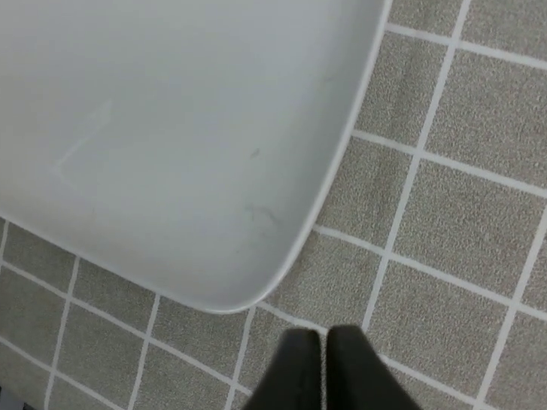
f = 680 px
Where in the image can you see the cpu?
I can't tell, because I don't see any cpu.
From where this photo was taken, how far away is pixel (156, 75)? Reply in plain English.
In this image, the depth of pixel (156, 75) is roughly 30.1 cm.
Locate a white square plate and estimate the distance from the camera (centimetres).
(119, 108), 31.2 cm
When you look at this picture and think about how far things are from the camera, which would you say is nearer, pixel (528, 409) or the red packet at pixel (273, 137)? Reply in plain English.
I can't answer that: there isn't a red packet in the photo.
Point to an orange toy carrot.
I don't see the orange toy carrot anywhere in the frame.
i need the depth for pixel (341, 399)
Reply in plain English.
In camera coordinates, pixel (341, 399) has a depth of 9.5 cm.
